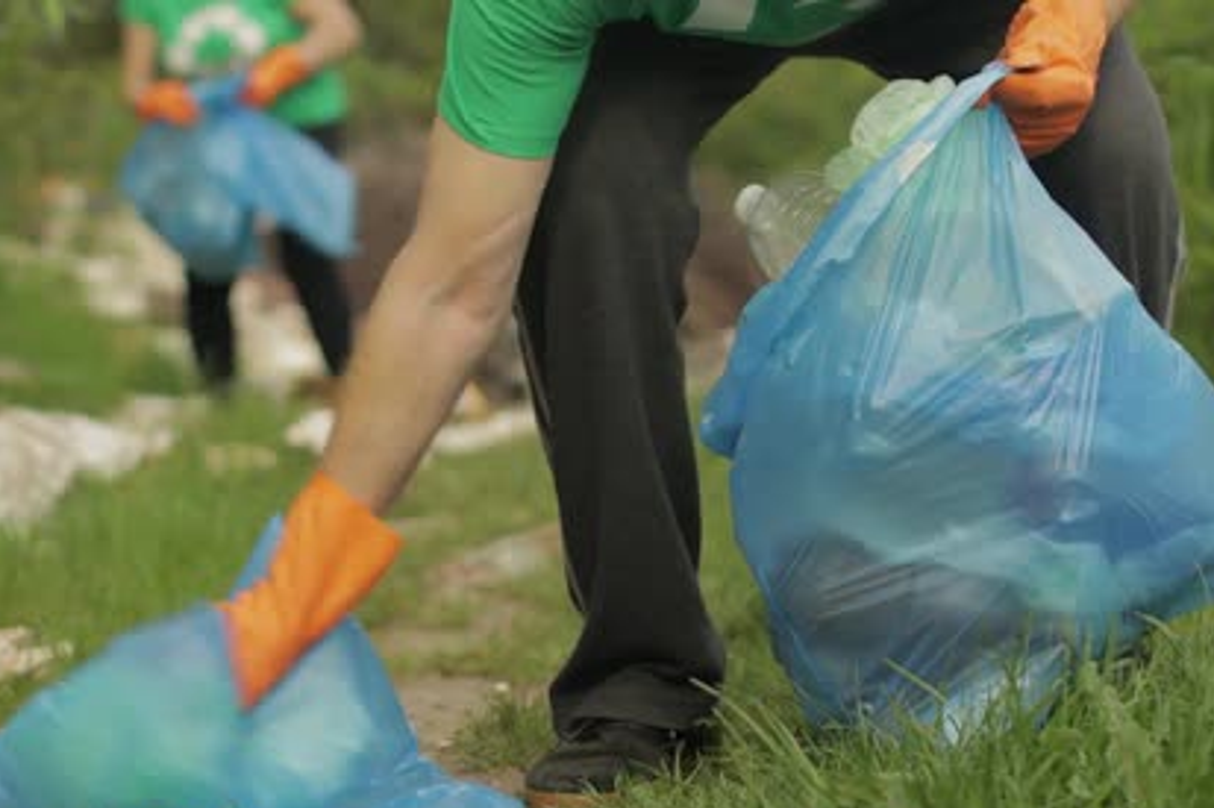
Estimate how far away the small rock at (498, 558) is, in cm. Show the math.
Opposite edges: (435, 580), (560, 543)
Physical size ≈ 23.6 cm
Apparent size = √((560 − 435)² + (580 − 543)²) = 130 px
Focal length ≈ 2220 px
Distance = focal length × physical size ÷ apparent size = 2220 × 23.6 ÷ 130 = 403.0 cm
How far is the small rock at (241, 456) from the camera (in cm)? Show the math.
Opposite edges: (203, 460), (277, 453)
Physical size ≈ 16.6 cm
Apparent size = √((277 − 203)² + (460 − 453)²) = 74 px
Distance = focal length × physical size ÷ apparent size = 2220 × 16.6 ÷ 74 = 498.0 cm
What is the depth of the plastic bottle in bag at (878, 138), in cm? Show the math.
Opposite edges: (828, 188), (948, 76)
Physical size ≈ 16.0 cm
Apparent size = √((948 − 828)² + (188 − 76)²) = 164 px
Distance = focal length × physical size ÷ apparent size = 2220 × 16.0 ÷ 164 = 216.6 cm
